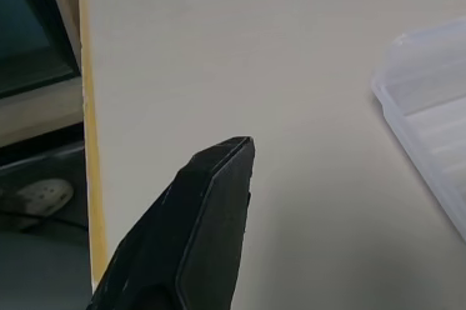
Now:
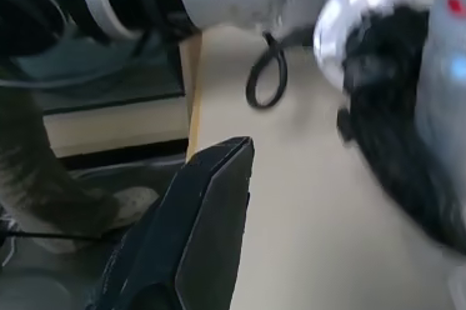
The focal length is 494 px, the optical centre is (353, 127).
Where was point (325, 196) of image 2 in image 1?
[236, 54]
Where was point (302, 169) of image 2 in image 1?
[208, 37]
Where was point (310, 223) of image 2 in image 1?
[224, 76]
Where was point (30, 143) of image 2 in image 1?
out of view
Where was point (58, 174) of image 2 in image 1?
out of view
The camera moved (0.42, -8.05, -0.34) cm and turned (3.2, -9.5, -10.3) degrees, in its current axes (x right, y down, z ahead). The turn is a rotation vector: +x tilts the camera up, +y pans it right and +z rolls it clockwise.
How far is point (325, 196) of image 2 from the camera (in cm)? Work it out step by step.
Match in image 1: (236, 54)
Lens distortion: small
Corrected for the turn = (236, 54) rotated by (-3.2, 9.5, 10.3) degrees = (332, 71)
Parallax in y = 71 - 196 = -125 px
Pixels from centre = 71 - 127 = -56 px
Depth = (focal length * move down - pixels from centre * move ahead) / parallax = (494 * (-8.05) - (-56) * (-0.34)) / (-125) = (-3976.7 - 19.04) / (-125) = -3995.74 / (-125) = 32.0 cm
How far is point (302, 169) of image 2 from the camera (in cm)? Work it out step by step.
Match in image 1: (208, 37)
Lens distortion: small
Corrected for the turn = (208, 37) rotated by (-3.2, 9.5, 10.3) degrees = (309, 51)
Parallax in y = 51 - 169 = -118 px
Pixels from centre = 51 - 127 = -76 px
Depth = (focal length * move down - pixels from centre * move ahead) / parallax = (494 * (-8.05) - (-76) * (-0.34)) / (-118) = (-3976.7 - 25.84) / (-118) = -4002.54 / (-118) = 33.9 cm
